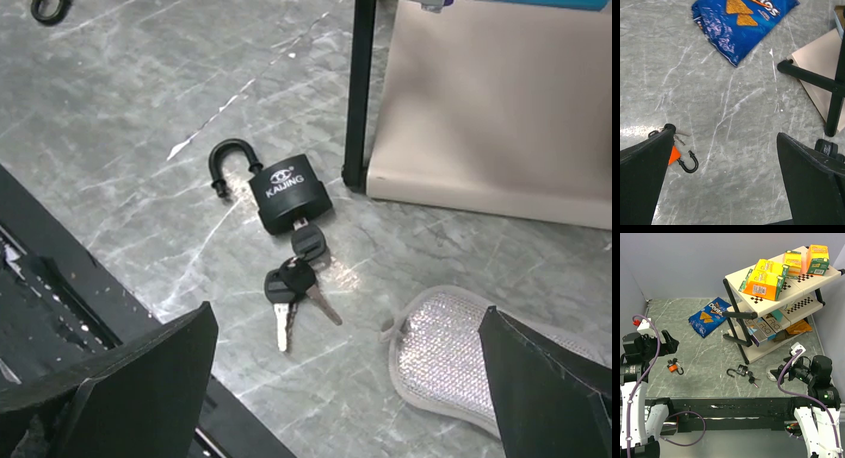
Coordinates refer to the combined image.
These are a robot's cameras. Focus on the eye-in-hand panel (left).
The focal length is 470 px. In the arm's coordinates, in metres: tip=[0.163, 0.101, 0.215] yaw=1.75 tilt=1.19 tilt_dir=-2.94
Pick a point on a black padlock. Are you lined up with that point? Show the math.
Black padlock: pixel (290, 194)
Where the gripper would land, going straight down: (378, 374)
Gap right in the picture ≈ -0.067 m
Gap up in the picture ≈ 0.136 m
Picture right, in the arm's axes = (cos(yaw), sin(yaw)) = (cos(1.75), sin(1.75)) = (-0.178, 0.984)
Picture up, in the arm's axes = (-sin(yaw), cos(yaw)) = (-0.984, -0.178)
Move = gap right × picture right + gap up × picture up = -0.067 × (-0.178, 0.984) + 0.136 × (-0.984, -0.178) = (-0.122, -0.090) m
Goal = tip + move = (0.163, 0.101) + (-0.122, -0.090) = (0.041, 0.011) m
Length of the move = √((-0.122)² + (-0.090)²) = 0.152 m
Lined up (within 0.02 m)? 0.152 ≥ 0.02, so no
